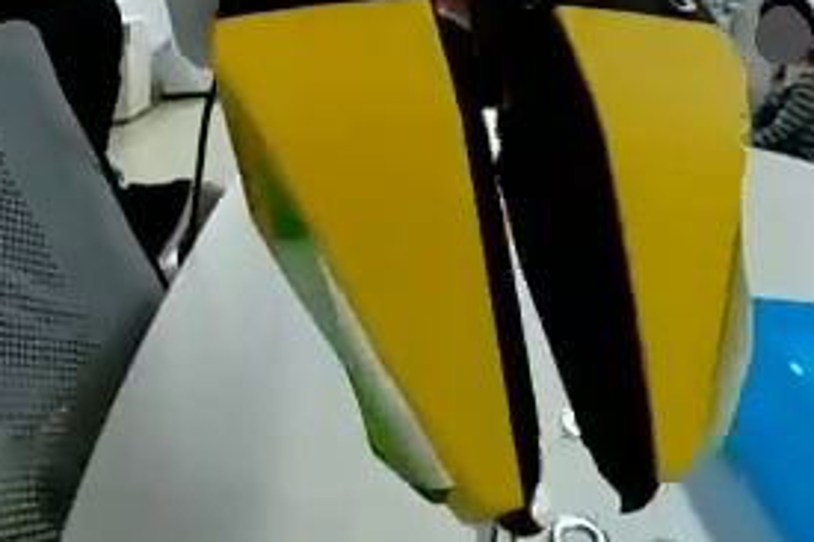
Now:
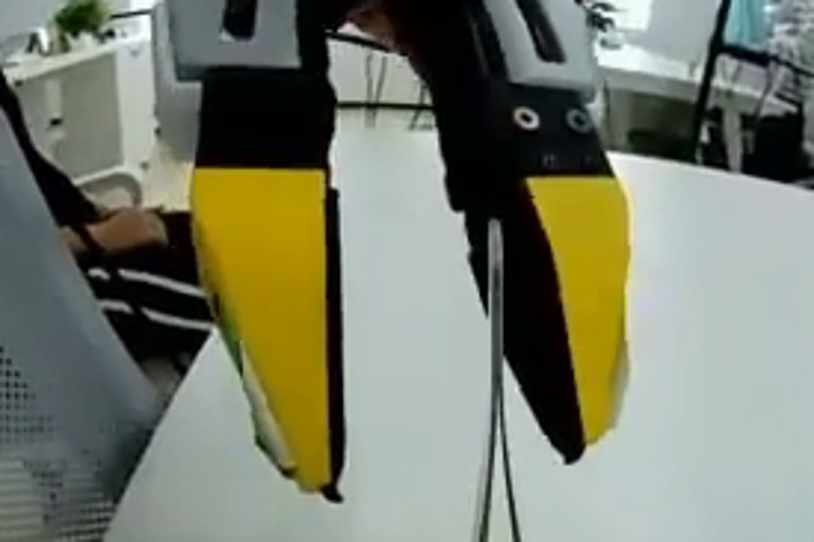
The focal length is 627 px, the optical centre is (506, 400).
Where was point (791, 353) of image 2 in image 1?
hidden
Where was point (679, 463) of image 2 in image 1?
hidden
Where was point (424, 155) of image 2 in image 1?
hidden
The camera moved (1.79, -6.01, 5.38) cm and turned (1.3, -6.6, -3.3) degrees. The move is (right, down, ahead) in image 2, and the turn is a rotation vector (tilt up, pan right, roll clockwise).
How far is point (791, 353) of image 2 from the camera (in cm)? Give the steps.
In image 1: hidden, so can't triangulate
Estimated depth ≈ 35.0 cm
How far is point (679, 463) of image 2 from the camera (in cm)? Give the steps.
In image 1: hidden, so can't triangulate
Estimated depth ≈ 25.6 cm
